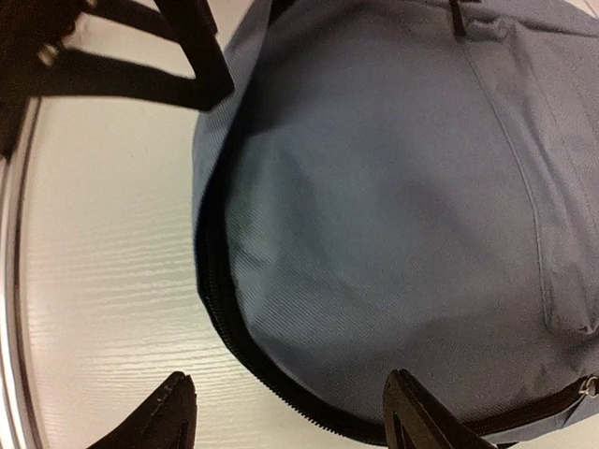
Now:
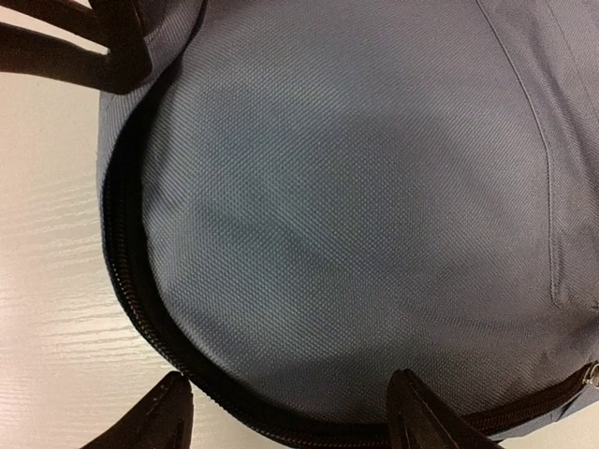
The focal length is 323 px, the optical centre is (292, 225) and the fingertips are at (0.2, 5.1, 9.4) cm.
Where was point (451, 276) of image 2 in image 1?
[461, 310]
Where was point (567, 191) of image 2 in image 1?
[554, 238]
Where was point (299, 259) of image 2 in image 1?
[351, 303]
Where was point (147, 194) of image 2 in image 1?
[232, 251]
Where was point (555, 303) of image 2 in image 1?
[548, 329]
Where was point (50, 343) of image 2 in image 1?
[147, 360]
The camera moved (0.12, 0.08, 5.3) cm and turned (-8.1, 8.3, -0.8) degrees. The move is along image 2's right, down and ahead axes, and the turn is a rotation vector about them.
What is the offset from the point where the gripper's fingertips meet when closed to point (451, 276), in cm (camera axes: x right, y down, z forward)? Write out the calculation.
In image 1: (461, 310)
Lens distortion: too large to triangulate
Estimated depth ≈ 11.4 cm
Right of the camera ≈ 6.2 cm
Down from the camera ≈ 2.0 cm
From the fingertips = (right, down, depth) − fingertips = (6.2, 2.0, 11.4) − (0.2, 5.1, 9.4) = (6.0, -3.1, 2.0) cm
Between the fingers? no
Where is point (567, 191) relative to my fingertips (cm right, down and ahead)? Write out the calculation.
In image 1: (554, 238)
Lens distortion: large, but it mostly cancels out here
With the camera's turn undone = (554, 238) rotated by (8.1, -8.3, 0.8) degrees = (485, 196)
Disparity in x = 485 − 567 = -82 px
Pixels from centre = 485 − 292 = 193 px
Depth = (focal length × move right − pixels from centre × move ahead) ÷ disparity = (323 × 0.12 − 193 × 5.3) ÷ (-82) = (38.76 − 1022.9) ÷ (-82) = -984.14 ÷ (-82) = 12.0 cm
Right of the camera ≈ 13.7 cm
Down from the camera ≈ -1.7 cm
From the fingertips = (right, down, depth) − fingertips = (13.7, -1.7, 12.0) − (0.2, 5.1, 9.4) = (13.5, -6.8, 2.6) cm
Between the fingers? no
